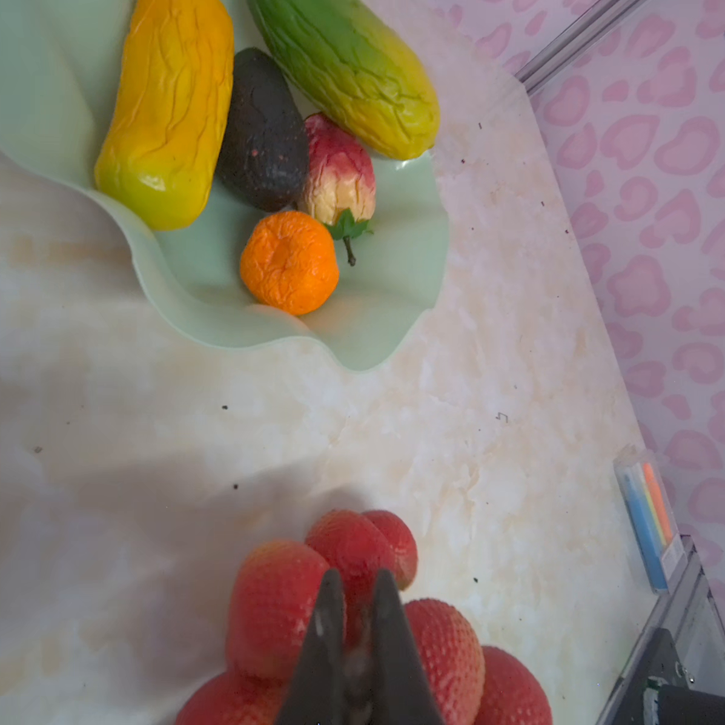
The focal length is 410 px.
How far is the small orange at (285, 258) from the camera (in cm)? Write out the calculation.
True size ≈ 4.9 cm
Edges: (249, 240), (336, 284)
Size in the image = √((336 - 249)² + (284 - 240)²) = 97 px
Depth = focal length × true size / size in the image = 410 × 4.9 / 97 = 20.7 cm
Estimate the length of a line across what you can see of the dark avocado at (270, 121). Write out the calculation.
True size ≈ 7.5 cm
Edges: (256, 207), (279, 69)
Size in the image = √((279 - 256)² + (207 - 69)²) = 140 px
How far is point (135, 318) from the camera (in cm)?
18.3
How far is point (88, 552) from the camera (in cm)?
15.0
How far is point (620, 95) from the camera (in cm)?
62.6
